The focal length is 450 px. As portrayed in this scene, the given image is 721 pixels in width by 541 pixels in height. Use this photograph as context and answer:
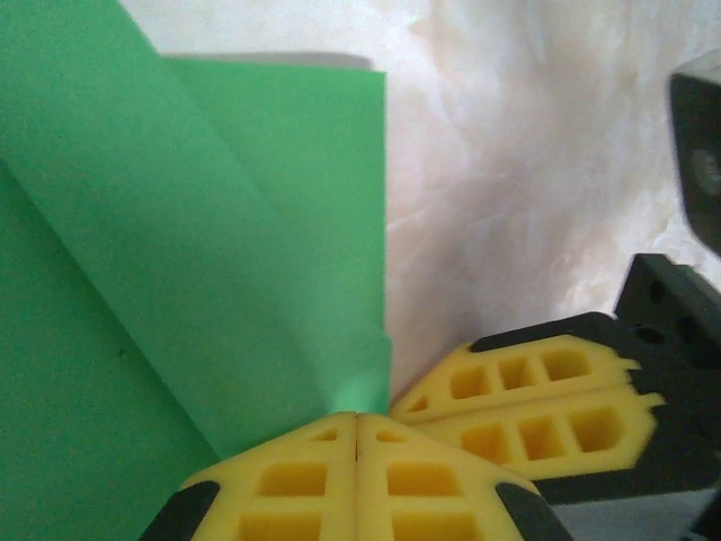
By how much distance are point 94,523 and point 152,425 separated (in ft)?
0.058

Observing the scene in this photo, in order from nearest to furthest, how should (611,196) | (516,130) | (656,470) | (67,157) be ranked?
(67,157) → (656,470) → (516,130) → (611,196)

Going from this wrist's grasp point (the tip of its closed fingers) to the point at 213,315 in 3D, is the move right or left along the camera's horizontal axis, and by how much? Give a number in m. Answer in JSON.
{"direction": "left", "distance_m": 0.025}

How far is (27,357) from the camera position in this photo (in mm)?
63

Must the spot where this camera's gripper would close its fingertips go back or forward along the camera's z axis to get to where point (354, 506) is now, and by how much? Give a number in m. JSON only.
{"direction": "back", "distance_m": 0.034}

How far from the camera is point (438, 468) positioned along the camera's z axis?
2.82 inches

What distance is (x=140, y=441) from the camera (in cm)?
7.5

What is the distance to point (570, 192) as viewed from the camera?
6.75 inches

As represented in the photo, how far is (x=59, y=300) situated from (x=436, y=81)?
0.093 metres

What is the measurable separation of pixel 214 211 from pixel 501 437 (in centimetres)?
7.9

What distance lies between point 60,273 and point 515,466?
0.296 feet

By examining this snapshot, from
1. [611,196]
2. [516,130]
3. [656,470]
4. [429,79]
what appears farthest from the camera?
[611,196]

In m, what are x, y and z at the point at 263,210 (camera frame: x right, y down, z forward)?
(-0.016, -0.012, 0.081)

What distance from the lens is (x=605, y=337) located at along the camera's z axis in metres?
0.112

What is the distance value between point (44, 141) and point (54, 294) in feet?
0.070

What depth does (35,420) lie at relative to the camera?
65 mm

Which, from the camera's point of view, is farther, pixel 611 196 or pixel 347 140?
pixel 611 196

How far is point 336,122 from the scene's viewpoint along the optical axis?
9.1 cm

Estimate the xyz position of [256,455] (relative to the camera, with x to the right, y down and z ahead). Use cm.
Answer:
(-1.6, 3.0, 7.2)

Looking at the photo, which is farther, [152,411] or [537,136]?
[537,136]

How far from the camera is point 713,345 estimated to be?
0.332 feet

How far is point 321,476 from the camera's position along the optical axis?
72mm

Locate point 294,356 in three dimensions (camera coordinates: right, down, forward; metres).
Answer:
(-0.012, 0.017, 0.092)

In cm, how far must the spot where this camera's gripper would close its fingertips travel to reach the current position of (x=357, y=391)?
1.6

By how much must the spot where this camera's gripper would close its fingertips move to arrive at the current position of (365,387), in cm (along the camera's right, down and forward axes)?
(0.2, -0.6, 1.7)
